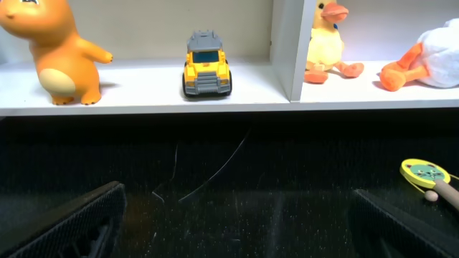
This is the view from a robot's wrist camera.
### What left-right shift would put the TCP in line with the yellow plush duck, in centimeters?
right 12.8

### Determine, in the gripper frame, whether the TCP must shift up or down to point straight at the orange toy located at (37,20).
up

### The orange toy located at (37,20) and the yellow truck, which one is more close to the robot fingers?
yellow truck

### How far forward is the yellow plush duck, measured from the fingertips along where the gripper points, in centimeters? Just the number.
29.4

